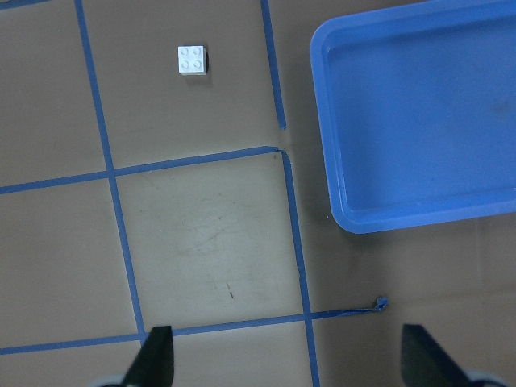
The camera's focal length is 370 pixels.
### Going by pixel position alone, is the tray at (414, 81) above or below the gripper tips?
Above

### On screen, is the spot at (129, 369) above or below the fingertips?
Below

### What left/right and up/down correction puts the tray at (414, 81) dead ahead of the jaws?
Right by 7.3in; up by 6.7in

